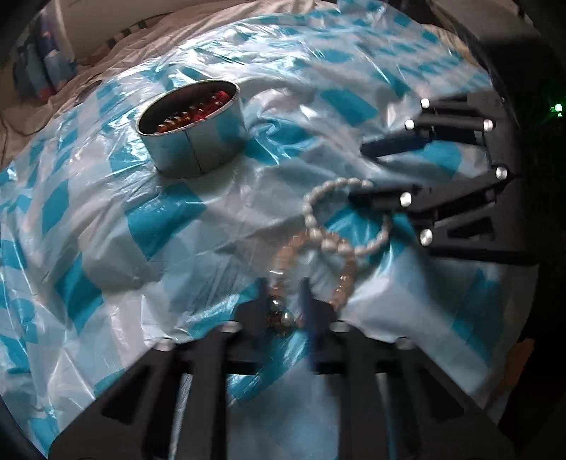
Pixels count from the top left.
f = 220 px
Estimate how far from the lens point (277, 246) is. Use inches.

About 5 inches.

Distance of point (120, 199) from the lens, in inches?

About 6 inches.

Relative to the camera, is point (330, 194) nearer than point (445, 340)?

No.

